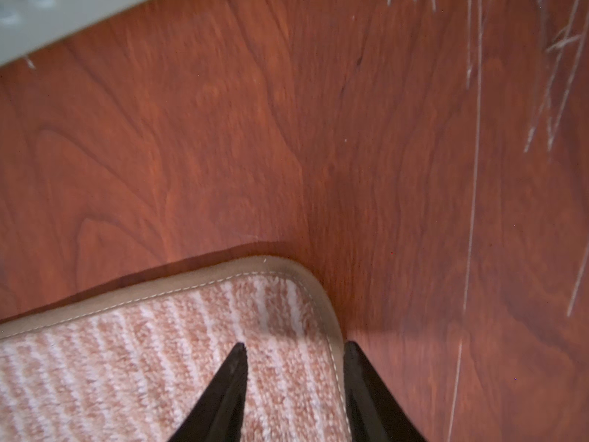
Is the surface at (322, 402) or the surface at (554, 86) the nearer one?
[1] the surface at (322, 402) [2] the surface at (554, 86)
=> [2]
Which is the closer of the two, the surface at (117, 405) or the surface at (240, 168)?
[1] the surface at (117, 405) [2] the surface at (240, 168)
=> [2]
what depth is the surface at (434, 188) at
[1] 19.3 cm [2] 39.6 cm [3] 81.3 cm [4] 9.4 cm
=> [4]
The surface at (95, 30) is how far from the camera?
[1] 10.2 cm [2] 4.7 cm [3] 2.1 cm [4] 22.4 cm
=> [1]
